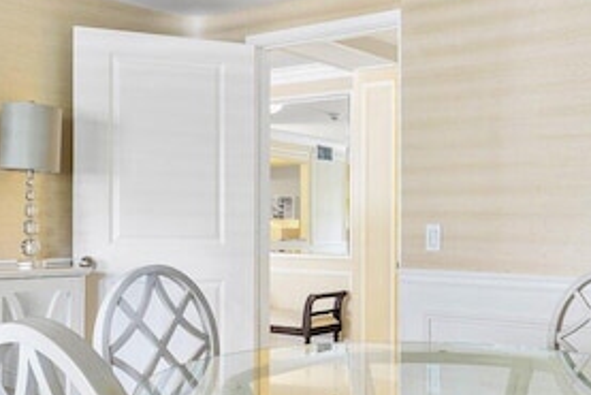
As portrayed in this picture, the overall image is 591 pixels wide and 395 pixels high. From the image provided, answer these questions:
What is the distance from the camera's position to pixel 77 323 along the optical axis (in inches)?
143

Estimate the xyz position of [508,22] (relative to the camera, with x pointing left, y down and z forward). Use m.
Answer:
(-0.89, -0.73, 3.29)

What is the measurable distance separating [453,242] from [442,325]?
0.37 m

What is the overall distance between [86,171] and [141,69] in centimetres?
57

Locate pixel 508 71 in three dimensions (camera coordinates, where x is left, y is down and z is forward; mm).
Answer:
(-893, -524, 3289)

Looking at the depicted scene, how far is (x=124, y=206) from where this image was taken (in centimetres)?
398

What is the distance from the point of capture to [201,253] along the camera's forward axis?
4094mm

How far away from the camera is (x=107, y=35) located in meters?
4.01

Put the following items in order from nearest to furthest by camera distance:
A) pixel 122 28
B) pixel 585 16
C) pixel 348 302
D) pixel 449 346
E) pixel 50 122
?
pixel 449 346
pixel 585 16
pixel 50 122
pixel 122 28
pixel 348 302

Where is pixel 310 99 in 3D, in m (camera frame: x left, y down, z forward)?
(-0.14, -0.85, 6.97)

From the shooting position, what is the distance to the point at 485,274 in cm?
331

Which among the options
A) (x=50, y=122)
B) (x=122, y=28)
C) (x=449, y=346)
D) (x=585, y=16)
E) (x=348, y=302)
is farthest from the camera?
(x=348, y=302)

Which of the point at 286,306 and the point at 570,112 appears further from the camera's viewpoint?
the point at 286,306

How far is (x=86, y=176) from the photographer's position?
398cm

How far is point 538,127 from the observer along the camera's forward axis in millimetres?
3201

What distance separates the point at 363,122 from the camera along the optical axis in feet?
20.5

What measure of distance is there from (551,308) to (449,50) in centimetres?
120

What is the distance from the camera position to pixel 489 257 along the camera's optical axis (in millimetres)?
3322

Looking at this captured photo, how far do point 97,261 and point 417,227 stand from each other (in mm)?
1557

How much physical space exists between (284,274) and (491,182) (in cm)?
461

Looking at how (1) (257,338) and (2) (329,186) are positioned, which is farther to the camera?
(2) (329,186)

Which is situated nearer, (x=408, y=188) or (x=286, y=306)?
(x=408, y=188)

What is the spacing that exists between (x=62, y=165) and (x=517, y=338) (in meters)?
2.36
